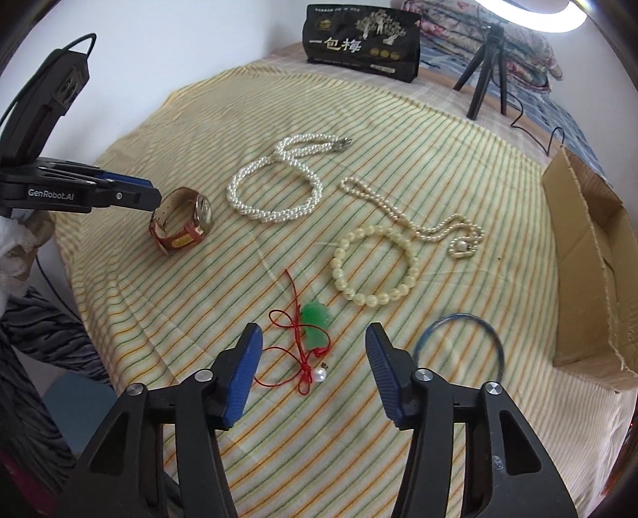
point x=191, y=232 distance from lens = 171mm
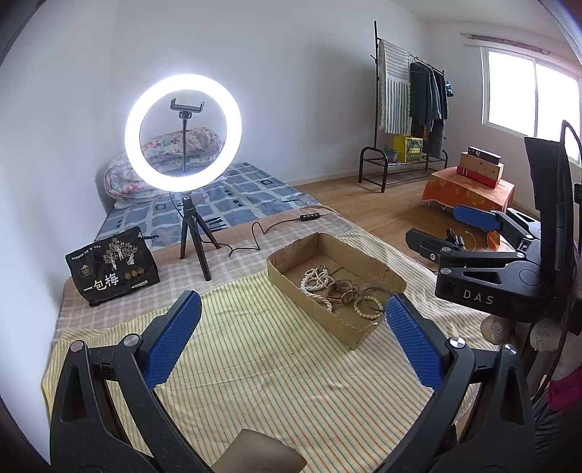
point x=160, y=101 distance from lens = 335mm
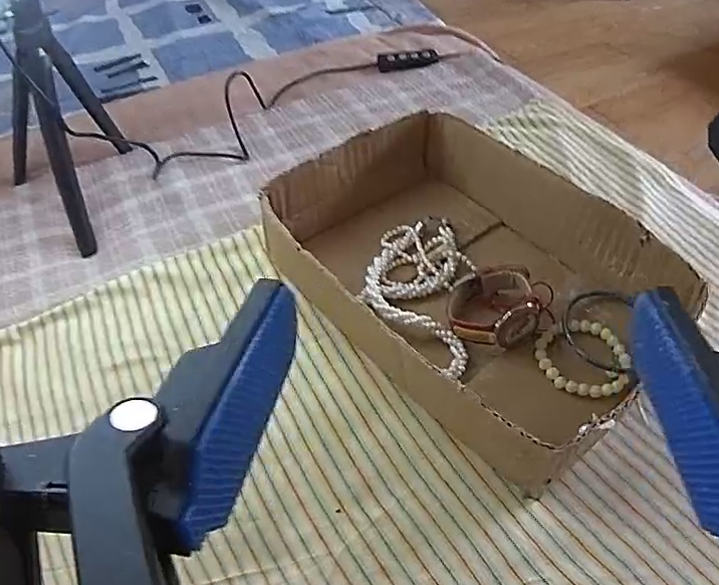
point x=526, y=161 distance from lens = 426mm
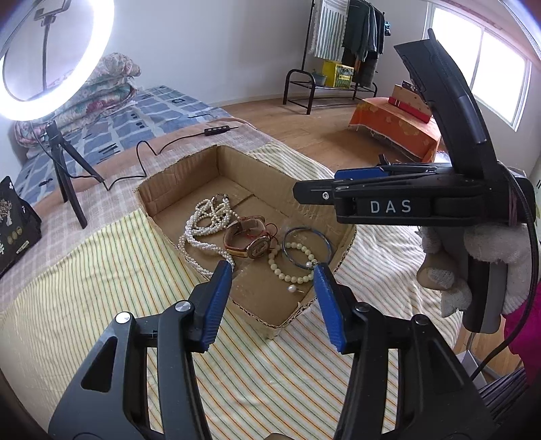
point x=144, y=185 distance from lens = 254mm
